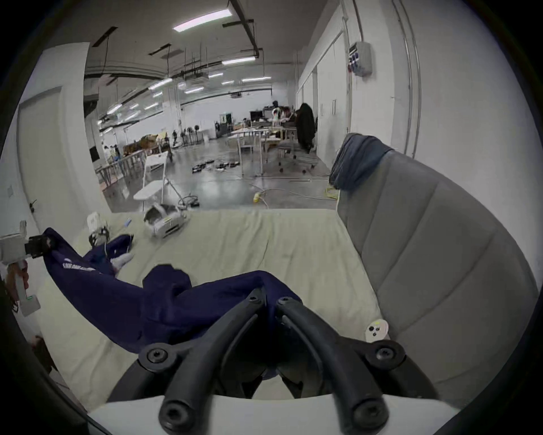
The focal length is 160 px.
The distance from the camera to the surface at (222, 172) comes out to 2894 mm.
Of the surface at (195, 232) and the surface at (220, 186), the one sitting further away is the surface at (220, 186).
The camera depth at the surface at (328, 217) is 728 mm.
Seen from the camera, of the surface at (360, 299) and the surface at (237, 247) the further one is the surface at (237, 247).
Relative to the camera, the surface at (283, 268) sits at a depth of 499 mm.
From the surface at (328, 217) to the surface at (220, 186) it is 1976 mm.
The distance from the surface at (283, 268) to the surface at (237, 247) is 193 mm.
